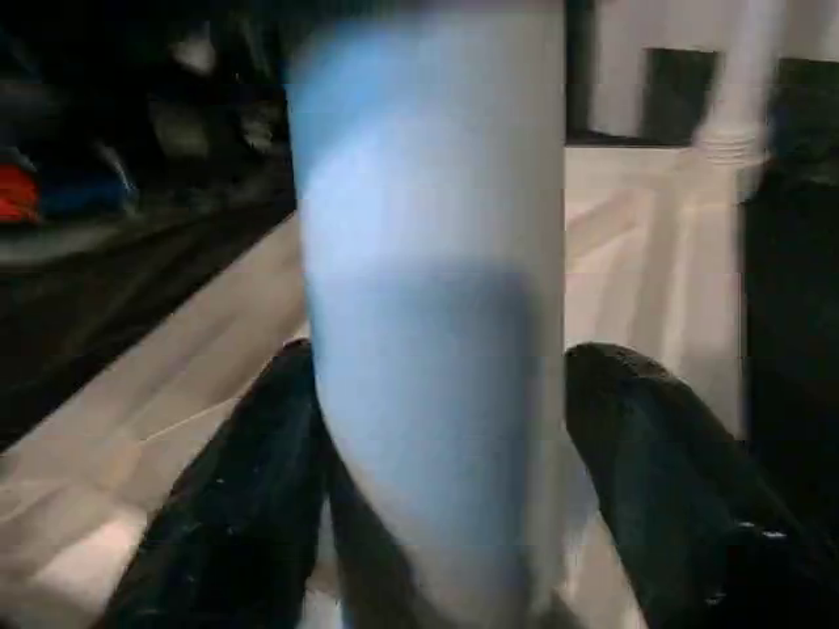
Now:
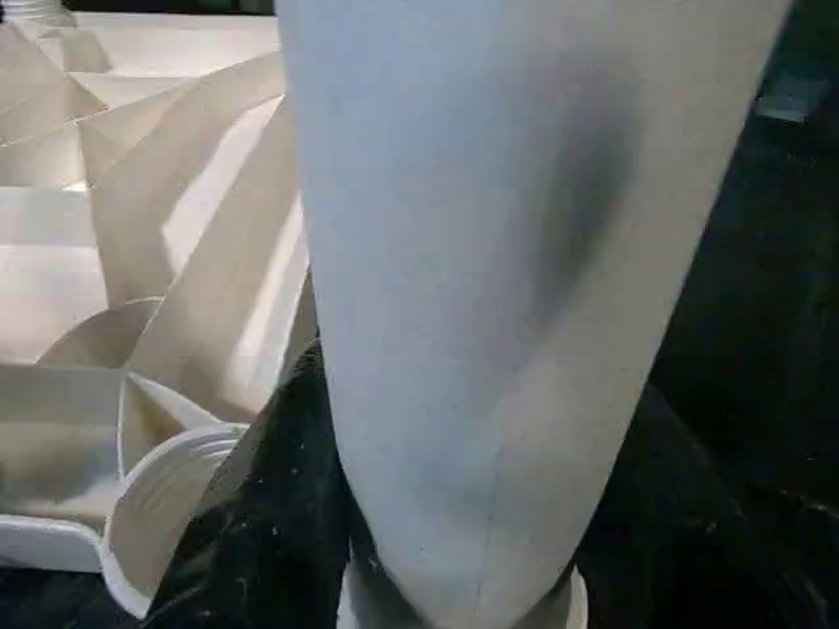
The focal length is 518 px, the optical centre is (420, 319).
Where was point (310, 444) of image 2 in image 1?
on the gripper
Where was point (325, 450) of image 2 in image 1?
on the gripper
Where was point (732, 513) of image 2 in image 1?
on the gripper
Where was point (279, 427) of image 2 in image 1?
on the gripper
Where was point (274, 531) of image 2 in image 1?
on the gripper
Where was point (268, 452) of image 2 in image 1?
on the gripper
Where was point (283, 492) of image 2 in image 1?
on the gripper
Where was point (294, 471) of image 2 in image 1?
on the gripper
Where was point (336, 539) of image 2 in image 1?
on the gripper
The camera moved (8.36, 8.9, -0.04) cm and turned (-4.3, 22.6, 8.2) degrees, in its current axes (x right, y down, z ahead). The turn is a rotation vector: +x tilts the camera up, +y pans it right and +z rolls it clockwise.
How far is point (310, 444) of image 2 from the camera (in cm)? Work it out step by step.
Same point in image 1: it moves with the camera, so can't triangulate
Depth ≈ 6.9 cm
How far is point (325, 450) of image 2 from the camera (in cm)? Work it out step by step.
Same point in image 1: it moves with the camera, so can't triangulate
Depth ≈ 7.0 cm
